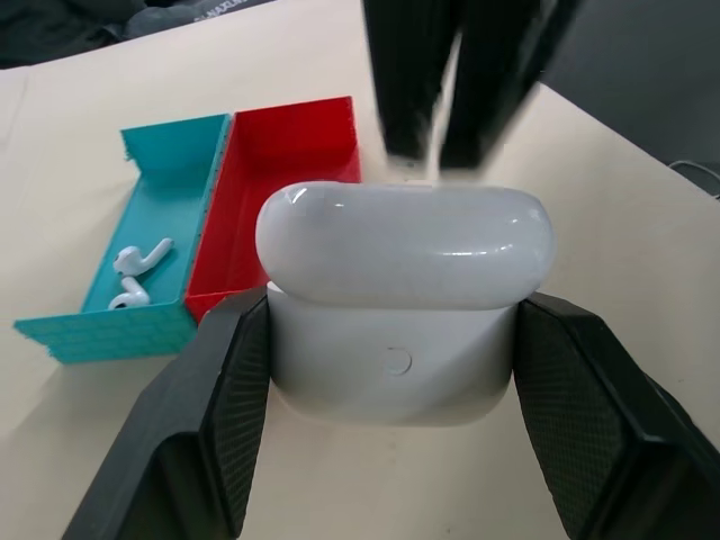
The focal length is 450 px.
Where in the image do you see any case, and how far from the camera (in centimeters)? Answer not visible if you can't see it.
(399, 297), 7.9 centimeters
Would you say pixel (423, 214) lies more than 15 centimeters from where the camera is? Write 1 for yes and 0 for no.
0
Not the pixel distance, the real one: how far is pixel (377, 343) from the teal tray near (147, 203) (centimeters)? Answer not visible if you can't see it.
32.8
